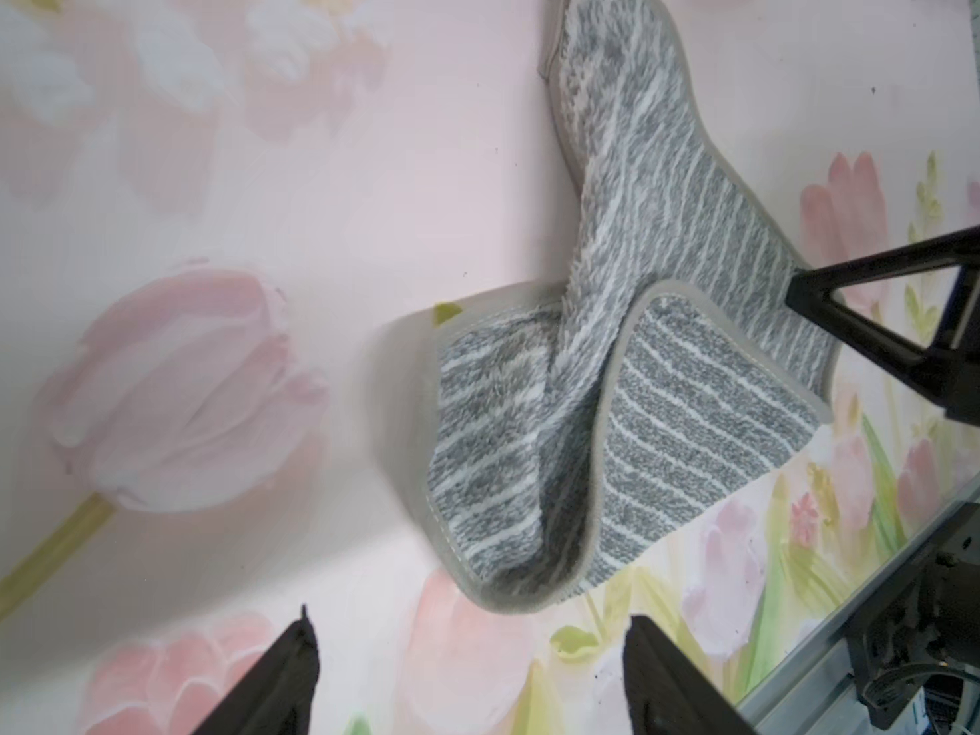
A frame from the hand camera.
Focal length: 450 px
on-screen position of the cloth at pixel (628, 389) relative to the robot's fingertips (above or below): Above
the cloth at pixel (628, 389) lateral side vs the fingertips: Right
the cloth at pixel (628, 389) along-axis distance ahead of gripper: 12 centimeters
